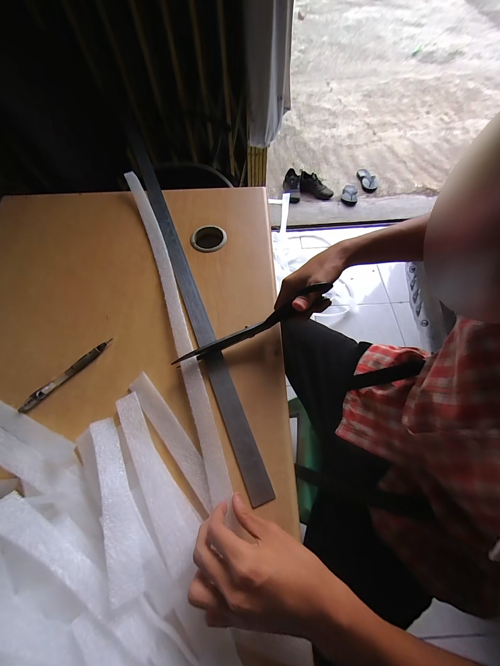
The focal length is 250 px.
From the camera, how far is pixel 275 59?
0.689 meters

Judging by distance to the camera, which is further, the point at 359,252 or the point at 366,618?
the point at 359,252

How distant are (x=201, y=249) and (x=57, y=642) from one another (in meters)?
0.486

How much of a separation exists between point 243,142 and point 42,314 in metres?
0.972

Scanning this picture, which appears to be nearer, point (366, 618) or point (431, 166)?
point (366, 618)

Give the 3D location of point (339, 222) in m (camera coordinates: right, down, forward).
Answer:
(0.539, -0.670, 1.507)

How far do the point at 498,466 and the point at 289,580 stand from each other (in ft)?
0.641

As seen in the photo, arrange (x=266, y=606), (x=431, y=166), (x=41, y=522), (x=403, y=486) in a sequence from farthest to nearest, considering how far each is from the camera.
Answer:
(x=431, y=166) → (x=403, y=486) → (x=41, y=522) → (x=266, y=606)

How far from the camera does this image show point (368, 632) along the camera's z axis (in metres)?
0.196

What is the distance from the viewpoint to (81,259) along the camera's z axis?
46.0 cm

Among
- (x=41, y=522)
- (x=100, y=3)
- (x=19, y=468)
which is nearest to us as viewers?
(x=41, y=522)

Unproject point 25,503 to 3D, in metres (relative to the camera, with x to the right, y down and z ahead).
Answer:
(-0.225, 0.171, 0.250)

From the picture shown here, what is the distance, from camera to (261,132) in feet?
2.883

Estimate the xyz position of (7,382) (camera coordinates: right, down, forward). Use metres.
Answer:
(-0.346, 0.071, 0.357)

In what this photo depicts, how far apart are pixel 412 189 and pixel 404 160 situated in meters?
0.333

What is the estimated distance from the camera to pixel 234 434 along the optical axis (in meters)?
0.323

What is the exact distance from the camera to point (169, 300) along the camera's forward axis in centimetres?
40.8

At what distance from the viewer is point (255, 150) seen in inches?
40.46

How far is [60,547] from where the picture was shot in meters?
0.235

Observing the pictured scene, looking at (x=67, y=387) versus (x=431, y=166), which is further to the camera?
(x=431, y=166)

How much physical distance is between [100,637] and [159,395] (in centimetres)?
21.7

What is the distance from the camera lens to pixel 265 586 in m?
0.202

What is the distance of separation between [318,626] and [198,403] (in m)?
0.231
